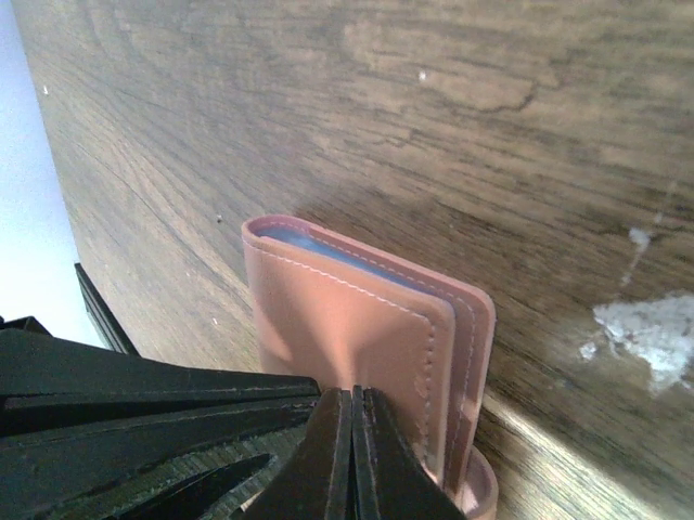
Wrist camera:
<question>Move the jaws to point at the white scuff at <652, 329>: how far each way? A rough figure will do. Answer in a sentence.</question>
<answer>To aim the arm at the white scuff at <652, 329>, jog it 47 mm to the right and 34 mm up.</answer>
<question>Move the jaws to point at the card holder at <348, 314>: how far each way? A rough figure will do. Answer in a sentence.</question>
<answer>To aim the arm at the card holder at <348, 314>, jog it 1 mm to the left and 22 mm up.</answer>
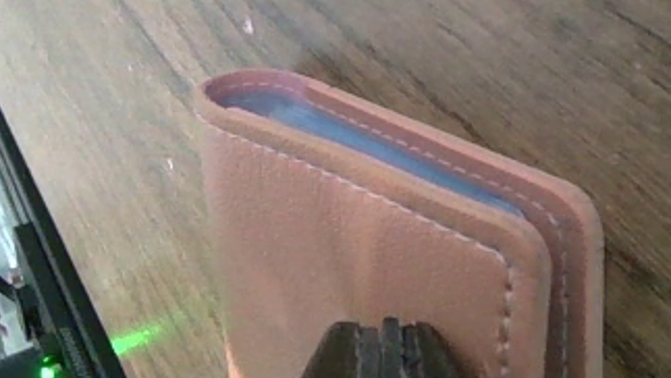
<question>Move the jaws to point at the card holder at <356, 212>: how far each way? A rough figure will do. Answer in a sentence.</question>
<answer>To aim the arm at the card holder at <356, 212>, jog it 3 mm to the left and 15 mm up.</answer>
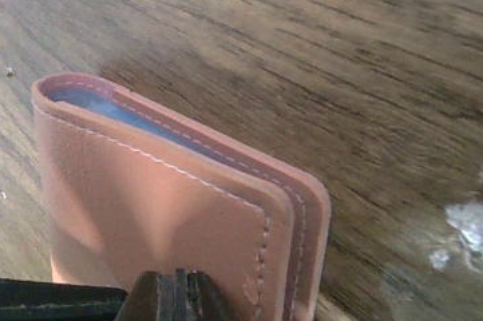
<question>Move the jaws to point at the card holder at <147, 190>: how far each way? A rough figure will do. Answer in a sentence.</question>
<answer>To aim the arm at the card holder at <147, 190>, jog it 5 mm to the left and 18 mm up.</answer>
